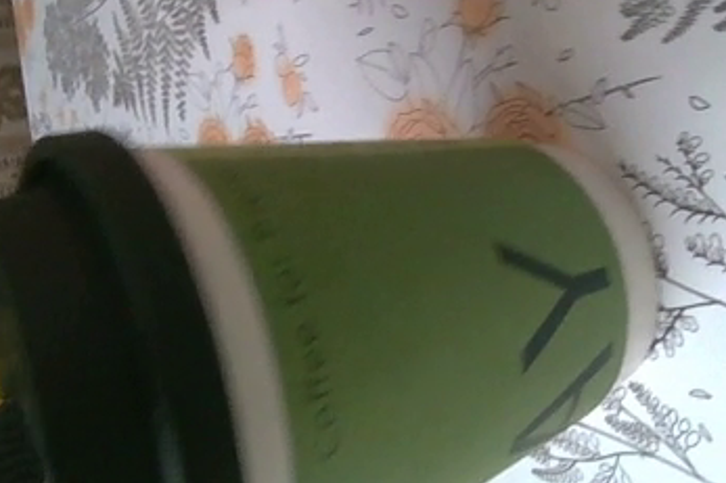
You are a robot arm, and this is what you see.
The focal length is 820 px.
**Hey, is the hand aimed at the cup seen at <379, 335> to within about 2 centimetres? (yes/no)**
yes

**How far does the hand have to reach forward to get level with the cup seen at <379, 335> (cm)? Number only.**
2.4

